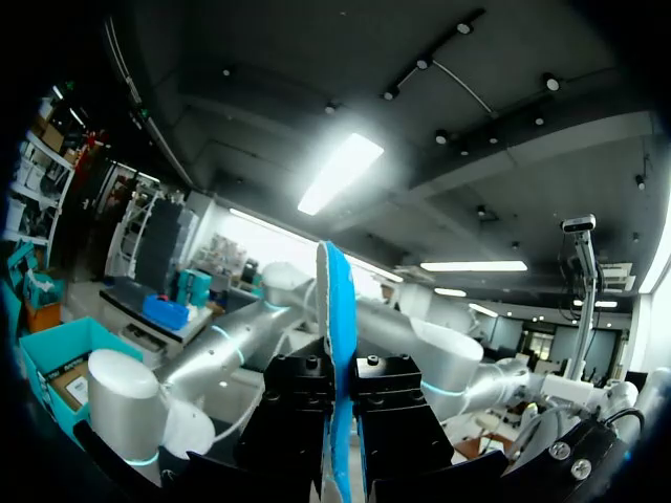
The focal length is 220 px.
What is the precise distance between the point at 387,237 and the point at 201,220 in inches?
180.51

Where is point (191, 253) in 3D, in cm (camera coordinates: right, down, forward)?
(-371.9, -10.5, 459.1)

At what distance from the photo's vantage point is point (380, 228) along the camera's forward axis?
4848 mm

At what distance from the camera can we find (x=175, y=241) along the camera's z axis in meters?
1.49

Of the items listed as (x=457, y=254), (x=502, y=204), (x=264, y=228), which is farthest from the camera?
(x=264, y=228)

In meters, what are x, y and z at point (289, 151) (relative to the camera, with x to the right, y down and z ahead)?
(-0.803, -1.653, 3.119)

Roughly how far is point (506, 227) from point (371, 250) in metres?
3.25

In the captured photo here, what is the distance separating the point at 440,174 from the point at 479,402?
7.484ft

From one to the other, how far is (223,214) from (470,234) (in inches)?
220.35

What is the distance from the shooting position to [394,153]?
2506 millimetres

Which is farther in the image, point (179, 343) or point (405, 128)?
point (405, 128)

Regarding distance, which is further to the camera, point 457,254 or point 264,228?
point 264,228

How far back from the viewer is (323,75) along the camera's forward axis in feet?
5.60

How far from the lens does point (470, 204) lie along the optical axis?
284.7cm

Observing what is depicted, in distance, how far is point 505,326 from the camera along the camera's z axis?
5108 millimetres

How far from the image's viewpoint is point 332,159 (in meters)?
2.15

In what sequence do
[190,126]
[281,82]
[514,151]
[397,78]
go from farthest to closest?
[190,126], [281,82], [397,78], [514,151]

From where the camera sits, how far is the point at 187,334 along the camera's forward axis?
1.12m

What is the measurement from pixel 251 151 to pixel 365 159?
2537mm

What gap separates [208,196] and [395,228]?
15.406 feet

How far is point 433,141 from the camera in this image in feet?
6.79

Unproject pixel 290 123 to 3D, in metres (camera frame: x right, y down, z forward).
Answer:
(-0.682, -1.815, 2.549)

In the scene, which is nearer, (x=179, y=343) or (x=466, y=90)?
(x=179, y=343)
